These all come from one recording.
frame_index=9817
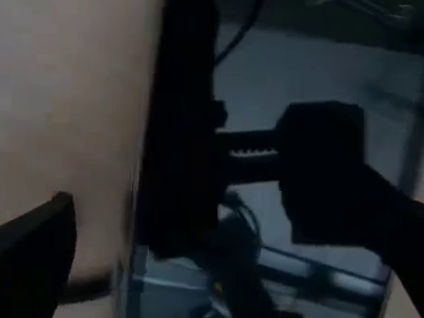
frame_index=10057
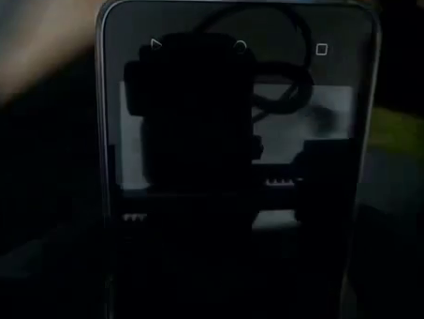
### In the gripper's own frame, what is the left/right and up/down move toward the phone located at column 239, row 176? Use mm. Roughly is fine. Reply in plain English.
Approximately 2 mm right and 21 mm up.

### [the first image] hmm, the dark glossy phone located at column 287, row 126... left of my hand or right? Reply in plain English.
Right!

